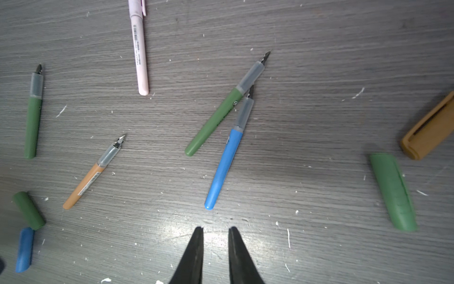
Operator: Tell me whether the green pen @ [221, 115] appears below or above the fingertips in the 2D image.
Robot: The green pen @ [221, 115] appears above the fingertips in the 2D image.
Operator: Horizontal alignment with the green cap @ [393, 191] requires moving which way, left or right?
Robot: The answer is right.
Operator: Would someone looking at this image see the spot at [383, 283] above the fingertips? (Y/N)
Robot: N.
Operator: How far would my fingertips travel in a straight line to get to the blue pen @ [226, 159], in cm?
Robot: The fingertips are 7.1 cm from the blue pen @ [226, 159].
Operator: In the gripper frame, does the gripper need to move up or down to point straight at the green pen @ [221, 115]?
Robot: In the end effector's frame, the vertical direction toward the green pen @ [221, 115] is up.
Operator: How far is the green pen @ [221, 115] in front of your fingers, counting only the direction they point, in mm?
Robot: 90 mm forward.
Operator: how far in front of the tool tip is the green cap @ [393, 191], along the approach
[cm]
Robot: 3.3 cm from the fingertips.
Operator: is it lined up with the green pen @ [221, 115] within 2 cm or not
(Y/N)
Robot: N
